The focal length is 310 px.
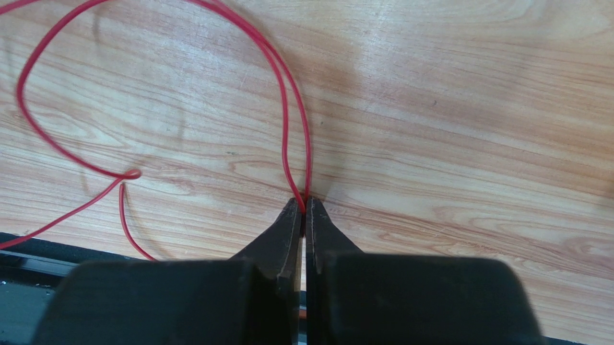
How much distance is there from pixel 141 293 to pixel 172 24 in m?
0.11

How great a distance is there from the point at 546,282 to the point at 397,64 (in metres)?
0.16

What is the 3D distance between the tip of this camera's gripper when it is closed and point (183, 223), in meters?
0.06

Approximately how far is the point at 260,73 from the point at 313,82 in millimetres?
21

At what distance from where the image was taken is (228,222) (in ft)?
0.52

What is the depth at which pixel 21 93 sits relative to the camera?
0.13 meters

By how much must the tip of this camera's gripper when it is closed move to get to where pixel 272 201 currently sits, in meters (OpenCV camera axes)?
(-0.014, -0.003, 0.002)

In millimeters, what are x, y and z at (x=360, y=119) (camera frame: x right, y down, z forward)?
(24, -22, 129)

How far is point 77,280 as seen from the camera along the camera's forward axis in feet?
0.11

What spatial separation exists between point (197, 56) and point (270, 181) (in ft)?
0.20

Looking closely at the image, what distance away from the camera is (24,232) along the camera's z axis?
0.539ft

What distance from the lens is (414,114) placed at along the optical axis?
0.418 feet

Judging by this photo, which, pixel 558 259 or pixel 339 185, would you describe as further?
pixel 558 259

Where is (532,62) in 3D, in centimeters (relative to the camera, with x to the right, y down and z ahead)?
(8.7, -4.2, 11.6)

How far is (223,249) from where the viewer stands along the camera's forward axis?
168mm

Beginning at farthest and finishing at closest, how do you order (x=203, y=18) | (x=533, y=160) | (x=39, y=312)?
1. (x=39, y=312)
2. (x=533, y=160)
3. (x=203, y=18)

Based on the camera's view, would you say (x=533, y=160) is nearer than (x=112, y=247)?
Yes

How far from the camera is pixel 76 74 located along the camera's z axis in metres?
0.12

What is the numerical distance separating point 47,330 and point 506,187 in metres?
0.17

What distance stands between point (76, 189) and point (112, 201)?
0.02 metres

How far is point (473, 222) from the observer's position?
0.510 ft

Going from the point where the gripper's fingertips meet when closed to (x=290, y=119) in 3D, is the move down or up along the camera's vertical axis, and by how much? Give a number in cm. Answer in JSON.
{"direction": "up", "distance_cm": 3.9}

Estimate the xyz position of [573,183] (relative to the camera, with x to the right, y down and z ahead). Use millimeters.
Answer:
(126, 6, 143)

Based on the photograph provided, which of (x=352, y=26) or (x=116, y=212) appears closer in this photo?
(x=352, y=26)

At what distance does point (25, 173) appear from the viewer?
0.478 feet

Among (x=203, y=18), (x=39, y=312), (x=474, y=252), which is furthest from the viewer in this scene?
(x=39, y=312)

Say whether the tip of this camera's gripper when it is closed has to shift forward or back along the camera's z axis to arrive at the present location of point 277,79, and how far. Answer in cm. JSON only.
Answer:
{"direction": "back", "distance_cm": 2.8}
